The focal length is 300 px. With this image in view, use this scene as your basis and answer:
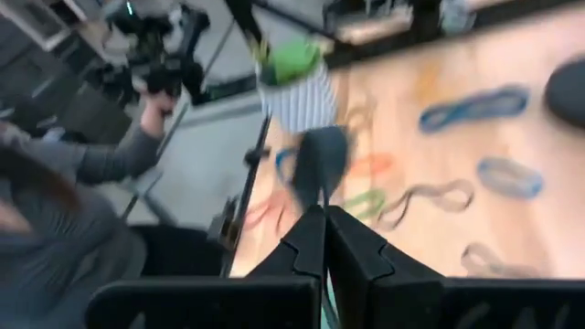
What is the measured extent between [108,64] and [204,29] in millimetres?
369

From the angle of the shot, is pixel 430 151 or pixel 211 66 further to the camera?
pixel 211 66

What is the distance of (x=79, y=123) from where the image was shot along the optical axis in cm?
284.9

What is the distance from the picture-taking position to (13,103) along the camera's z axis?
8.199 feet

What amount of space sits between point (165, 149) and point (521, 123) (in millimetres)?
2646

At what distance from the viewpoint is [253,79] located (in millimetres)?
806

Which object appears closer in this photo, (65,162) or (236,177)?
(65,162)

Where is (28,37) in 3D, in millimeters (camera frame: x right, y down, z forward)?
(-2333, -1133, 2585)

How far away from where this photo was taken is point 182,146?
253.2 cm

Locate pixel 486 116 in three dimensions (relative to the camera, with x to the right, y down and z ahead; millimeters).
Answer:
(301, -78, 457)

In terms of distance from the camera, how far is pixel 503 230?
353mm

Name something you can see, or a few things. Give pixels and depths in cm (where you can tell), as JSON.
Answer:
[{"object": "grey sleeve", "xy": [114, 163], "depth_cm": 80.3}, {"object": "black rubber band", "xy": [320, 169]}]

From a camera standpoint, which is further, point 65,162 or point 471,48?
point 65,162

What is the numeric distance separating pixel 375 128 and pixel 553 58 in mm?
297

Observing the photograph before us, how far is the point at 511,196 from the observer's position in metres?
0.372

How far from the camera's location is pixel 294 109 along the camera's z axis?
0.538 meters

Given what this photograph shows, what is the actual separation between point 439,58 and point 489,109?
0.170 meters

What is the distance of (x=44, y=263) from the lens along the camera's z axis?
0.584 metres
